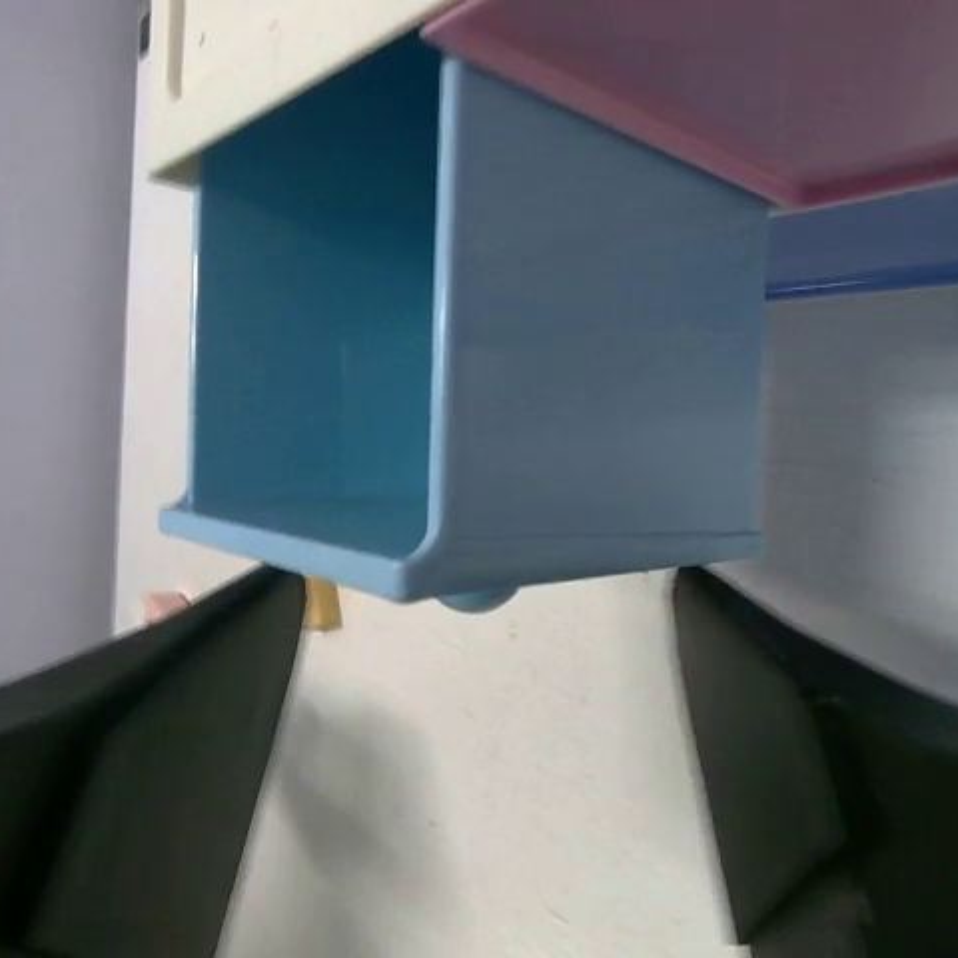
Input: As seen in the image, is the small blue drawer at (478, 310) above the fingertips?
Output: Yes.
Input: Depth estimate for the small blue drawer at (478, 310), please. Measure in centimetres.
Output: 8.7 centimetres.
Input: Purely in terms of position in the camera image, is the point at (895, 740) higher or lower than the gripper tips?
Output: Lower.
